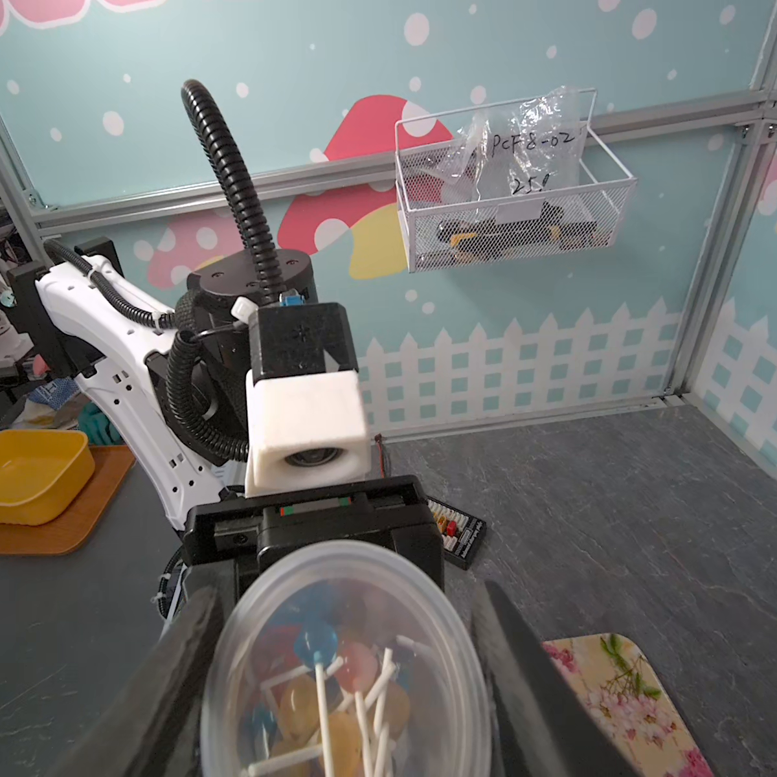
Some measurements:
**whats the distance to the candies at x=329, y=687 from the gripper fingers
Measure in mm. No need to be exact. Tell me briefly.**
About 11 millimetres.

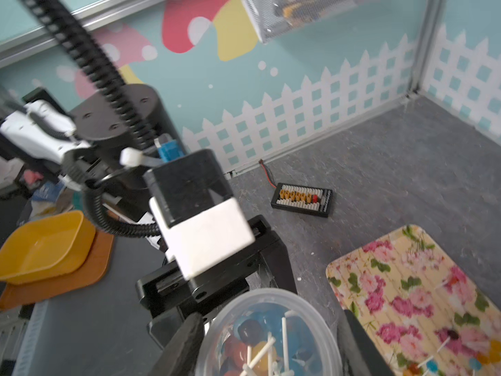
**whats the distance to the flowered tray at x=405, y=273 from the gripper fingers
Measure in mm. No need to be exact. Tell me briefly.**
About 438 millimetres.

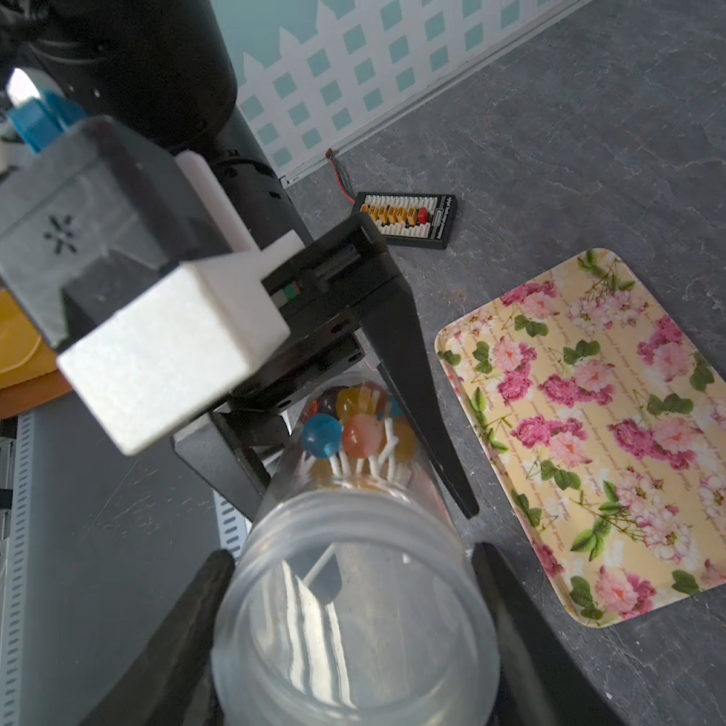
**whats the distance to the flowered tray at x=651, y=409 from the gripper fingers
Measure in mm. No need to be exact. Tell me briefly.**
About 416 millimetres.

